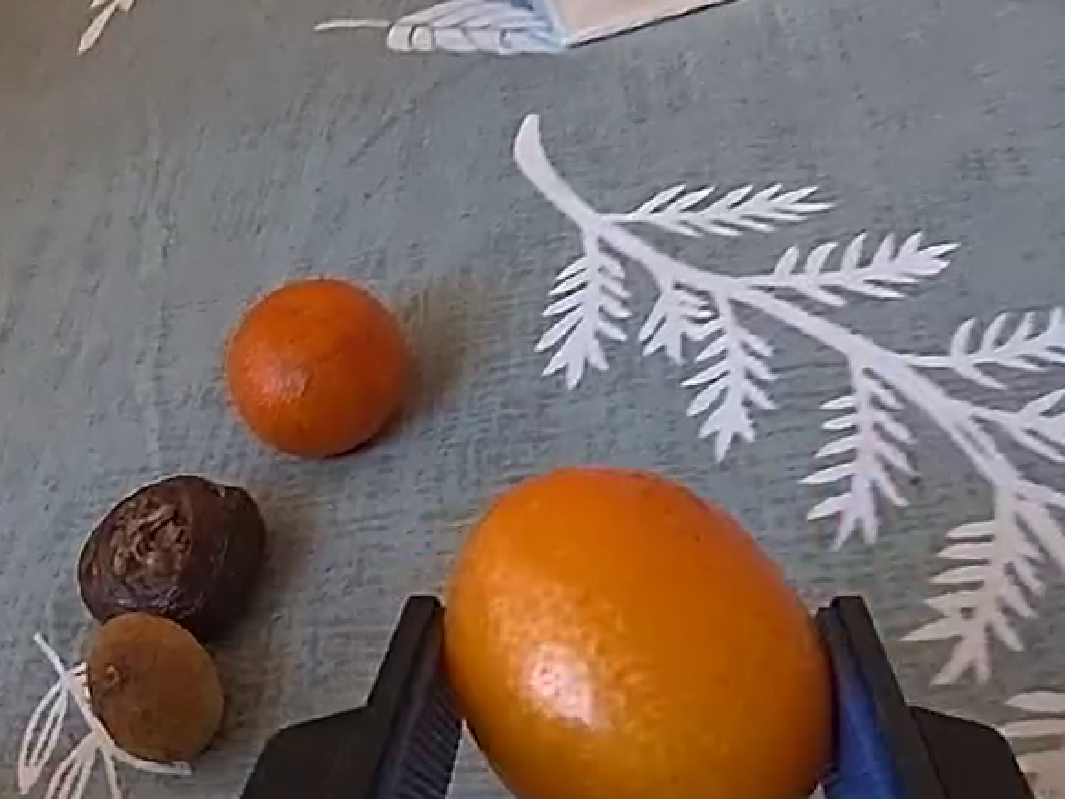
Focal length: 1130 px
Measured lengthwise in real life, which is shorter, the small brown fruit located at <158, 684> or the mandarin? the small brown fruit
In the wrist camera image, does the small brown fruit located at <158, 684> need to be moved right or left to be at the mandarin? right
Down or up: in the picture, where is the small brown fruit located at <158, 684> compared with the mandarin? down
